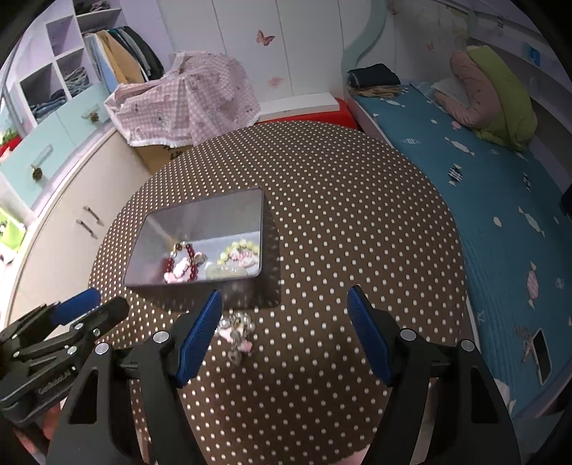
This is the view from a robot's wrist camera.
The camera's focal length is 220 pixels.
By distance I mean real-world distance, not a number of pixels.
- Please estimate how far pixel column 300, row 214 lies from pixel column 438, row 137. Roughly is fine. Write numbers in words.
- One hundred centimetres
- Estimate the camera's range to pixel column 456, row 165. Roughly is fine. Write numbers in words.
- Sixty-five centimetres
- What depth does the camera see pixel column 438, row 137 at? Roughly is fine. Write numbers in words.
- Seventy-eight centimetres
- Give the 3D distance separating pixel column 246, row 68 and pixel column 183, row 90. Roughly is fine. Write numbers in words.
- Seventy-eight centimetres
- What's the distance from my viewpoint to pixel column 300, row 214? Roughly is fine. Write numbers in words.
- Twenty-seven centimetres
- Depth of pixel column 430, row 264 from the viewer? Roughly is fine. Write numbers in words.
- Nineteen centimetres
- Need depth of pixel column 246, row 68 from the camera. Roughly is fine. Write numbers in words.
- One hundred nineteen centimetres
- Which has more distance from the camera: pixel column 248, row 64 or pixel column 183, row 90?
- Pixel column 248, row 64
